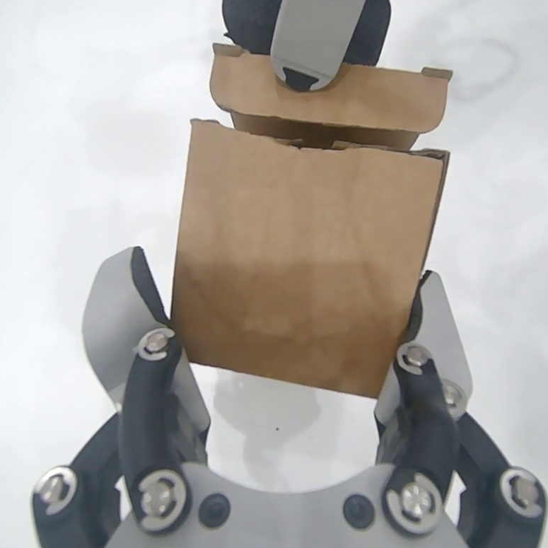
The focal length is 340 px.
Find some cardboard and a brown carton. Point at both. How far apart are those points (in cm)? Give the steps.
Cardboard: at (366, 104), depth ≈ 9.9 cm
Brown carton: at (300, 247), depth ≈ 10.5 cm
Offset in the image plane ≈ 4.6 cm
Depth offset = 10.5 - 9.9 = 0.6 cm
Straight-line distance = √(offset in the image plane² + depth offset²) = √(4.6² + 0.6²) = 4.6 cm
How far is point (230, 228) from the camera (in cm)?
10.5
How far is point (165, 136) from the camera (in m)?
0.224
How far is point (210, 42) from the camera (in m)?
0.240
